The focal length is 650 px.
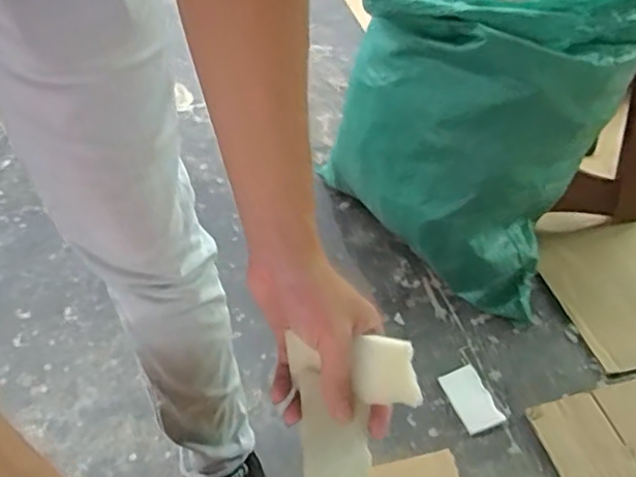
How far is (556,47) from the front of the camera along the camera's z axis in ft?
2.912

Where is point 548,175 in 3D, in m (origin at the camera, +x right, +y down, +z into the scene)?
(0.362, -0.097, 1.022)

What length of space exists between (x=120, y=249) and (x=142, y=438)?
518 millimetres

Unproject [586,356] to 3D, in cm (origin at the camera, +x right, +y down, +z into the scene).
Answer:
(43.8, 19.3, 104.5)

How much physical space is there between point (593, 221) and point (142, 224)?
3.272ft

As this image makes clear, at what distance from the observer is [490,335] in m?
1.096

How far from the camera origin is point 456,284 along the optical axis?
3.547 ft

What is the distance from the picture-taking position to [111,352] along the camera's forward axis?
1.133m

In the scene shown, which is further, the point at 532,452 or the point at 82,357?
the point at 82,357

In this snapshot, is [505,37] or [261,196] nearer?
[261,196]

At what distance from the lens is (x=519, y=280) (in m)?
1.130

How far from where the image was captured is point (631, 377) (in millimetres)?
1003

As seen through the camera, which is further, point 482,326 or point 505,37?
point 482,326

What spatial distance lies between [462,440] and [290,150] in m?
0.671

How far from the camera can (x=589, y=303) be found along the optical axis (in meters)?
1.149

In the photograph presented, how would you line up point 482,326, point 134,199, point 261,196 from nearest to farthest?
point 261,196, point 134,199, point 482,326

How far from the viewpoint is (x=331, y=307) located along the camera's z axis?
1.543ft

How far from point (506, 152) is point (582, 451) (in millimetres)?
456

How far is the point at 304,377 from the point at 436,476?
1.220 feet

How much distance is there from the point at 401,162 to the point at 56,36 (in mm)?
652

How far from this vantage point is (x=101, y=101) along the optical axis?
0.510 metres

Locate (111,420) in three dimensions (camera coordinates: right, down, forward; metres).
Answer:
(-0.332, 0.293, 1.033)

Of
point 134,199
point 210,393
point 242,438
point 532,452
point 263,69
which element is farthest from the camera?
point 532,452
